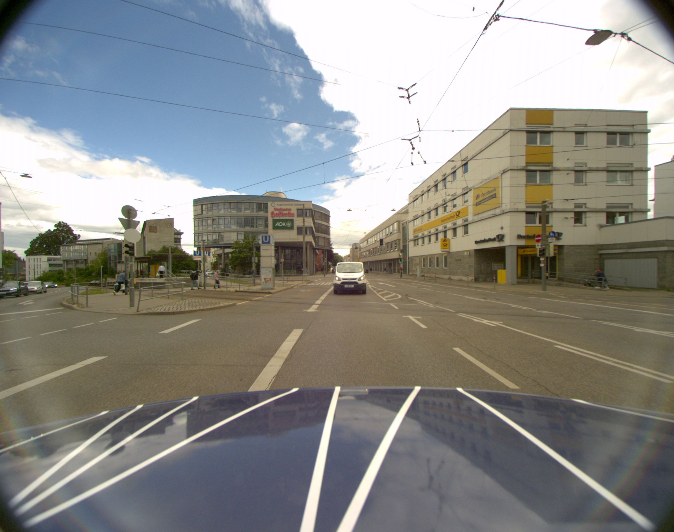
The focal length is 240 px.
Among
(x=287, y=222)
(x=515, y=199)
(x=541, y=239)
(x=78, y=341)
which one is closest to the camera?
(x=78, y=341)

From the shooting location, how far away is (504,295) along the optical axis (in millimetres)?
14434

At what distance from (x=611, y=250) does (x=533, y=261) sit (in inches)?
265

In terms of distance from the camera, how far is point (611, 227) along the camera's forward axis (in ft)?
64.5

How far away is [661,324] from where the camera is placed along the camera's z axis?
6.97m

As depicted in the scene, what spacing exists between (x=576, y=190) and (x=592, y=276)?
297 inches

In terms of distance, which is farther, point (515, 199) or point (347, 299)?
point (515, 199)

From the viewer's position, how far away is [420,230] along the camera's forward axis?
38.9 metres

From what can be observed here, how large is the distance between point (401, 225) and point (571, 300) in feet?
132

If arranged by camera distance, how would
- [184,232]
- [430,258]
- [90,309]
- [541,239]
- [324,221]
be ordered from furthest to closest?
[184,232], [324,221], [430,258], [541,239], [90,309]

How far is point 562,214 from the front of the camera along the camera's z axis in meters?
20.1

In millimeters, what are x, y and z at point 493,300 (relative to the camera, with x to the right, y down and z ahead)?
(7960, 1617, 12148)

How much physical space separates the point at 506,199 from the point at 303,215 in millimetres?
30373

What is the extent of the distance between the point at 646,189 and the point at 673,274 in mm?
8803

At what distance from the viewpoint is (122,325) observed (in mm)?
7528

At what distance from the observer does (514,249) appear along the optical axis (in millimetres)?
20039

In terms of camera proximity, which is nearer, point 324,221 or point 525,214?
point 525,214

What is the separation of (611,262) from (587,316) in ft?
60.3

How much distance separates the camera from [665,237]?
16.6m

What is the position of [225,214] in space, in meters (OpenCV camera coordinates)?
(-25.12, -12.02, 52.67)

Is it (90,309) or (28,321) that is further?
(90,309)

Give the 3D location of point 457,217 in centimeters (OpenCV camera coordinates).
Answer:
(1411, -607, 2797)

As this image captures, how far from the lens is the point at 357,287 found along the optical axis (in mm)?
14253
